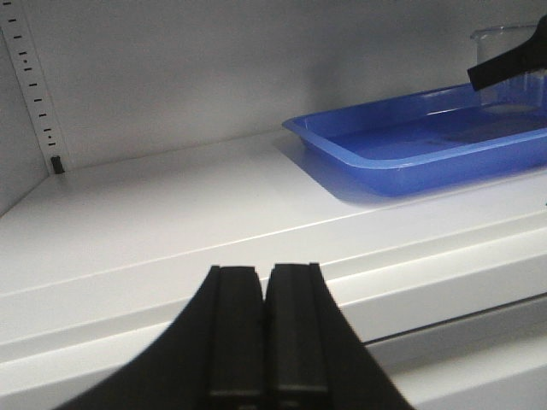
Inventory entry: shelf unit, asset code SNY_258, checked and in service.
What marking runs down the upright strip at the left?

A row of small dark slots

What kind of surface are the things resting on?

They are on a smooth white shelf.

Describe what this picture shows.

A gripper's dark fingers point toward a white shelf holding a shallow blue tray with a clear container in it, and another dark pointed object reaches in from the right.

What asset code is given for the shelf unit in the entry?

SNY_258

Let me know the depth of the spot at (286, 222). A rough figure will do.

0.30 m

